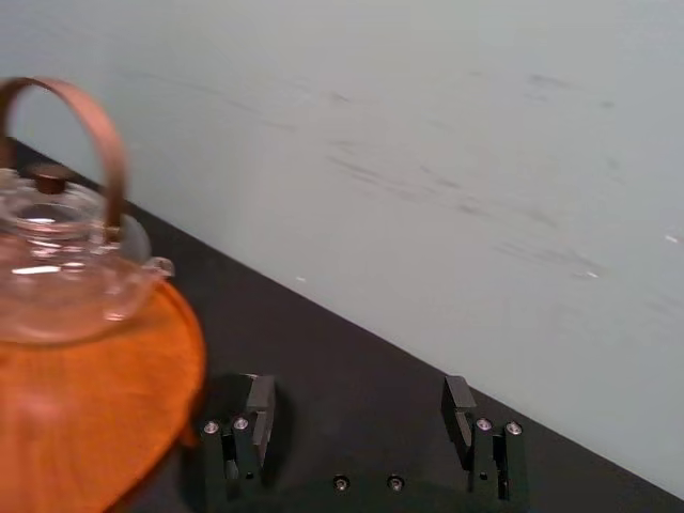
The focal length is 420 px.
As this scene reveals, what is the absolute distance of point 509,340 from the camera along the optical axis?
42.6 cm

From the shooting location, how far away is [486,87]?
1.207 ft

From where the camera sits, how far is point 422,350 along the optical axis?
18.54 inches

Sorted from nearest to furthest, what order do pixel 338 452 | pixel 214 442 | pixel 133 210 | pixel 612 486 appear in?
pixel 214 442
pixel 338 452
pixel 612 486
pixel 133 210

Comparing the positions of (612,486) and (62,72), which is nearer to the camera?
(612,486)

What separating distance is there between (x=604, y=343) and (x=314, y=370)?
10.67 inches

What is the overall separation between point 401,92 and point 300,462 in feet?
1.097

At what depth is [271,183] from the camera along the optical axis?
49.4 centimetres

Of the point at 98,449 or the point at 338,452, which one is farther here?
the point at 338,452

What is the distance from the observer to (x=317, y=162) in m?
0.462

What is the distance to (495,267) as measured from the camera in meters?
0.411

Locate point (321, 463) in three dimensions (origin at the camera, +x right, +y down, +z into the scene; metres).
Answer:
(-0.017, 0.148, 0.309)

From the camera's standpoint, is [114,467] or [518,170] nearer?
[114,467]

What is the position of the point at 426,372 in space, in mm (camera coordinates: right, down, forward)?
(87, 115, 444)

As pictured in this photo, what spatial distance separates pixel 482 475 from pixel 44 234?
326 millimetres

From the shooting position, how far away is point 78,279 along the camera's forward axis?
1.035 feet

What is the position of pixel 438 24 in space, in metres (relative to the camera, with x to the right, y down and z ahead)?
(0.084, -0.212, 0.371)

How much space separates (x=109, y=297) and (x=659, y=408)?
490mm

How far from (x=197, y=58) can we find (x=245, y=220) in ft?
0.646

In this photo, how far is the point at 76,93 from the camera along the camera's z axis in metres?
0.290

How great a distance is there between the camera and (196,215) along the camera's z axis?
559 millimetres

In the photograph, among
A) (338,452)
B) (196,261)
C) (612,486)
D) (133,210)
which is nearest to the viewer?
(338,452)

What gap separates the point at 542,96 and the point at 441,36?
103 mm
